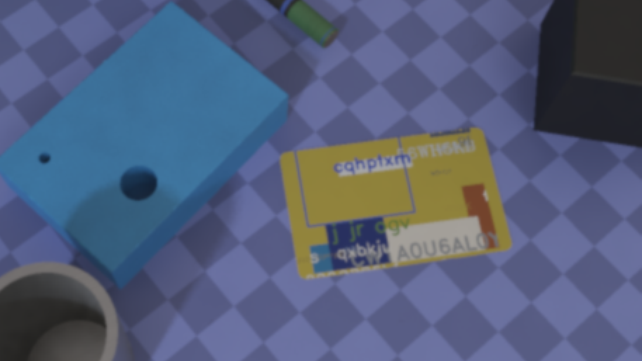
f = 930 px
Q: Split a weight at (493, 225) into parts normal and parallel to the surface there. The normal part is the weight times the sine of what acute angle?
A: 90 degrees
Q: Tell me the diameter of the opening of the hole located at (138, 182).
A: 1.4 cm
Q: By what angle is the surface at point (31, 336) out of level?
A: 87 degrees
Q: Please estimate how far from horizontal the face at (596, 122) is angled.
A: 90 degrees
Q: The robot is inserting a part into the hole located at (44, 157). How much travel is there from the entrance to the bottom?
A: 0.8 cm
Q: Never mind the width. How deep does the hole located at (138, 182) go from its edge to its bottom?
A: 1.9 cm
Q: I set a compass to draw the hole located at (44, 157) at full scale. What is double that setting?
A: 0.5 cm
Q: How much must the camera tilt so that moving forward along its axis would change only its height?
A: 22 degrees
